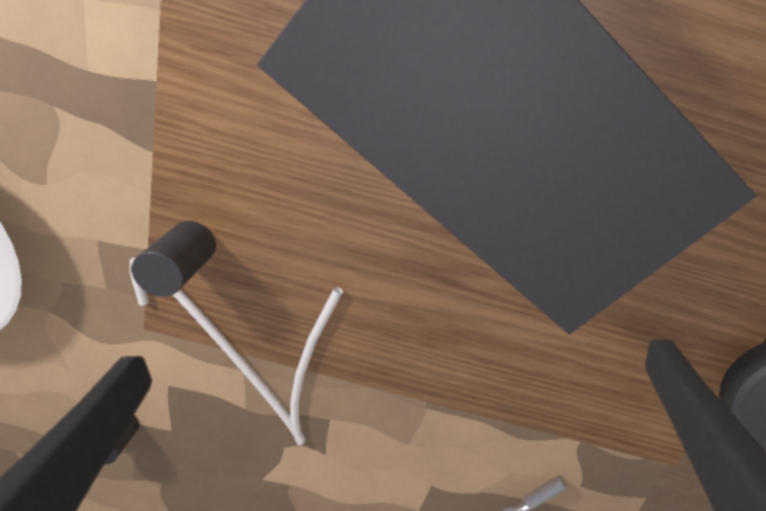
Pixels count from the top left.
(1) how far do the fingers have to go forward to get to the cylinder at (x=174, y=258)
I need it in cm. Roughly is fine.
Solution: around 16 cm
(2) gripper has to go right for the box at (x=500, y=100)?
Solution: yep
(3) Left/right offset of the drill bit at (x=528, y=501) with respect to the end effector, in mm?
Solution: 86 mm right
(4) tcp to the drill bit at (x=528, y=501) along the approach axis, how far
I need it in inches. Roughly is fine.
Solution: around 7 in
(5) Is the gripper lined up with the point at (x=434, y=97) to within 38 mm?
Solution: yep
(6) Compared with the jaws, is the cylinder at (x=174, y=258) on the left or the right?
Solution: left
